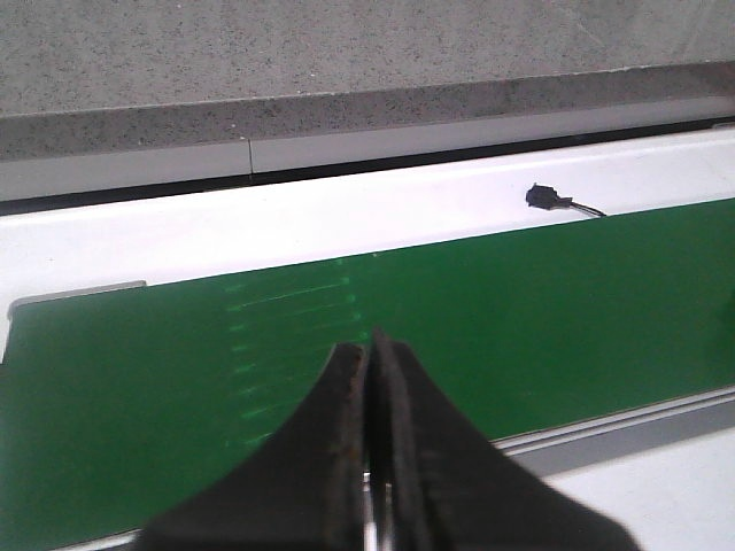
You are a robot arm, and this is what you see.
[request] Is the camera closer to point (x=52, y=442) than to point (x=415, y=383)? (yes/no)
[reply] no
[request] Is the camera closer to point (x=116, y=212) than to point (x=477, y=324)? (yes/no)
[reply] no
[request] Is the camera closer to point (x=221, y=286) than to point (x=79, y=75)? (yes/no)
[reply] yes
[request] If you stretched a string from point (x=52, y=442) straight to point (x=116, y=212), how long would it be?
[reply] 260 mm
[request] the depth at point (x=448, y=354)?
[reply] 339 mm
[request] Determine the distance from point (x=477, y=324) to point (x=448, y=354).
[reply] 31 mm
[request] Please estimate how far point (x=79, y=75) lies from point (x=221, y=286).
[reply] 252 mm
